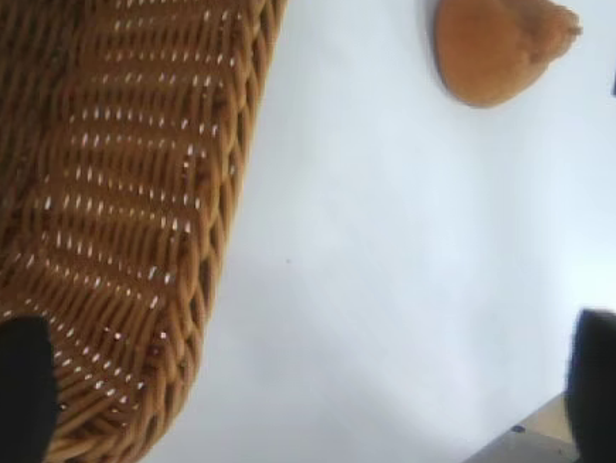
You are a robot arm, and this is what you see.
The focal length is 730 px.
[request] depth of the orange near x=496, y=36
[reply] The orange near x=496, y=36 sits about 41.6cm away.
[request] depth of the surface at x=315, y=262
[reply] The surface at x=315, y=262 sits about 38.5cm away.
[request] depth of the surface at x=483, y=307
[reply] The surface at x=483, y=307 sits about 51.0cm away.
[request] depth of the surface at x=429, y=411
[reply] The surface at x=429, y=411 sits about 47.5cm away.
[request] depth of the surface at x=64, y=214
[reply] The surface at x=64, y=214 sits about 25.9cm away.
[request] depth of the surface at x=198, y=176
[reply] The surface at x=198, y=176 sits about 22.6cm away.
